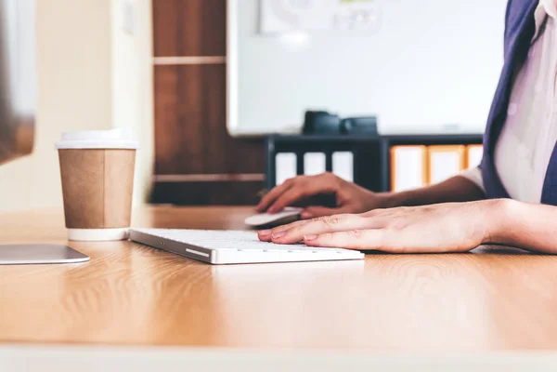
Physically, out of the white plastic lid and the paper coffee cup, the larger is the paper coffee cup.
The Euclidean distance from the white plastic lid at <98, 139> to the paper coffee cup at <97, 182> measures 4.2cm.
